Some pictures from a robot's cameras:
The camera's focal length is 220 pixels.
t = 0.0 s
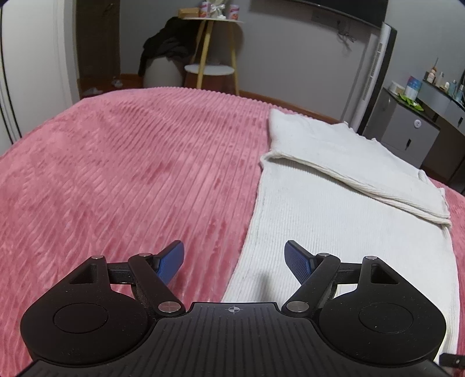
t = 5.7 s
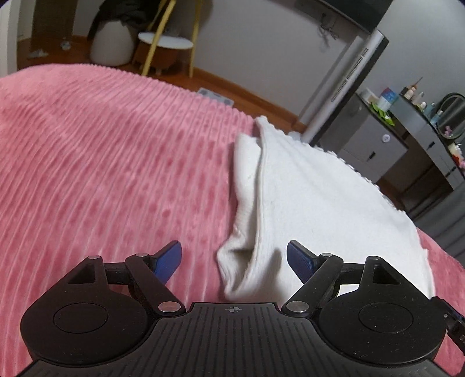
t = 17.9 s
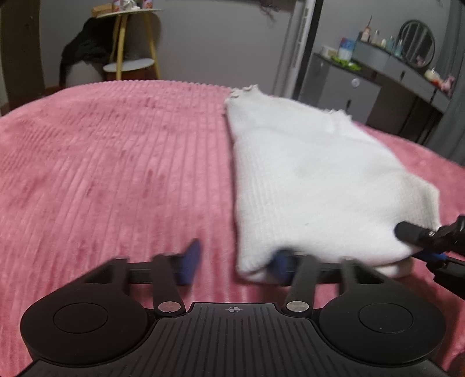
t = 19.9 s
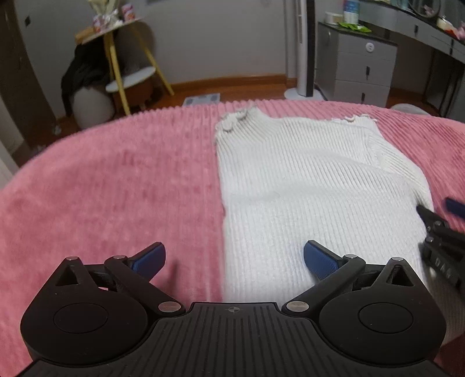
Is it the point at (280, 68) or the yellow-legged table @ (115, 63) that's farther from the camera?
the point at (280, 68)
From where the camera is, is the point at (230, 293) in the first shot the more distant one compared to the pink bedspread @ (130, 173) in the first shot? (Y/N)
N
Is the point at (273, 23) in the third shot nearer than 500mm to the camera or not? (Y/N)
N
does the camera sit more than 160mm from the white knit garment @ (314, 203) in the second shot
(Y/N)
Y
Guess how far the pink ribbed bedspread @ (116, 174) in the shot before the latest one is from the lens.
196mm
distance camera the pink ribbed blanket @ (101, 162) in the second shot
185mm
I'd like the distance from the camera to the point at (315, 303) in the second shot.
63mm
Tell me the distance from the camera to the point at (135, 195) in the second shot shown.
182mm
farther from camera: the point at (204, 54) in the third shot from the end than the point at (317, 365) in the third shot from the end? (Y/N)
Y
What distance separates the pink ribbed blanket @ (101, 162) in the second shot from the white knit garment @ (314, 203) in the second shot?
240mm
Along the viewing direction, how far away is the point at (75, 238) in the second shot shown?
134mm
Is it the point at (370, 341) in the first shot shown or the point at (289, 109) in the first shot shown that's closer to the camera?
the point at (370, 341) in the first shot shown
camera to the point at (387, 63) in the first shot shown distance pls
931mm
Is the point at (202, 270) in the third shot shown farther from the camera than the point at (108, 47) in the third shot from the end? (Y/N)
N
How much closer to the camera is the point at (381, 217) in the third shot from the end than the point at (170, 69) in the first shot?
1138mm
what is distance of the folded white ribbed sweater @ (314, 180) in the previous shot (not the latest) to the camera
177mm
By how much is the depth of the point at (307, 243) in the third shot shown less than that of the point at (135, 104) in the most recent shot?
1261mm
